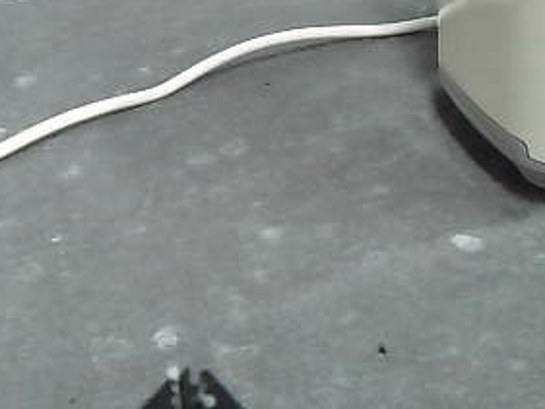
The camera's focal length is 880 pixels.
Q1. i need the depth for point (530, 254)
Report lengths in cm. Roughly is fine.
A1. 35 centimetres.

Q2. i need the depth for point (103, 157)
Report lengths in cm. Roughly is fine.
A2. 46 centimetres.

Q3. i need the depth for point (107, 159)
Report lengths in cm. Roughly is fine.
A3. 46 centimetres.

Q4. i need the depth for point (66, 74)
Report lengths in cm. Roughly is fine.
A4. 56 centimetres.

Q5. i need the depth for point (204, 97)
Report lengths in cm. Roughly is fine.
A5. 50 centimetres.

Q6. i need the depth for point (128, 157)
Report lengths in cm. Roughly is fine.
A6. 45 centimetres.

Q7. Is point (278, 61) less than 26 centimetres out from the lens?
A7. No.

